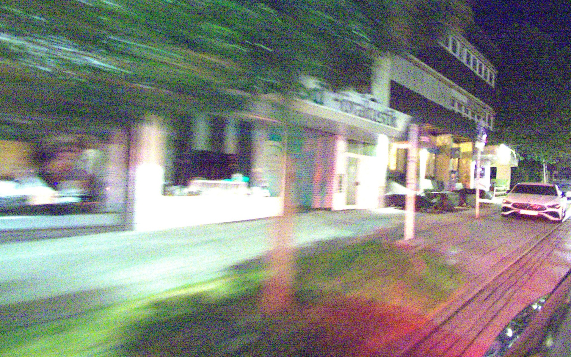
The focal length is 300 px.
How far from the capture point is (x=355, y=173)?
12010 mm

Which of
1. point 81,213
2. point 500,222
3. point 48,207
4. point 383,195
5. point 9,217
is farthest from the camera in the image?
point 383,195

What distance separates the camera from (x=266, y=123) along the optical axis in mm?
9721

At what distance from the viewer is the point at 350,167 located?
11530 millimetres

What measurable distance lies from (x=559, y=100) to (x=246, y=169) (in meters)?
27.9

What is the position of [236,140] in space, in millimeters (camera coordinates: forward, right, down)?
(9089, -1376, -1028)

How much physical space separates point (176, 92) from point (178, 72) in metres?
0.11

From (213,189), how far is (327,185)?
4.85 m

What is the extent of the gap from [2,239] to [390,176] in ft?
46.8

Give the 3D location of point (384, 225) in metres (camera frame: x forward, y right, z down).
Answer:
(8.17, 2.85, 1.34)

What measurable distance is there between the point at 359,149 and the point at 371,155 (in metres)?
0.77

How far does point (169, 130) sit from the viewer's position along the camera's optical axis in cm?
773

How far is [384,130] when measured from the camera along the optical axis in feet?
33.9

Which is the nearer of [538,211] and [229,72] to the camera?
[229,72]

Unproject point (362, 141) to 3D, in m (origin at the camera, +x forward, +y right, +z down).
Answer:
(12.07, 3.31, -1.32)

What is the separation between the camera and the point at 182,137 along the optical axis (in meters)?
7.97

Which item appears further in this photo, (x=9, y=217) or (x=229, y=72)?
(x=9, y=217)

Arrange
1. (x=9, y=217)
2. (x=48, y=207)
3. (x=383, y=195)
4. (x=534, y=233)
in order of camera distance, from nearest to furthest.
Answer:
1. (x=9, y=217)
2. (x=48, y=207)
3. (x=534, y=233)
4. (x=383, y=195)

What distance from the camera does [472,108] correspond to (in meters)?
20.6

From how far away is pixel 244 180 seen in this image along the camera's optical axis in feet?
30.4

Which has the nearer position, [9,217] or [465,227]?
[9,217]

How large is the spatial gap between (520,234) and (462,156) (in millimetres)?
14492

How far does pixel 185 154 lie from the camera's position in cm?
805
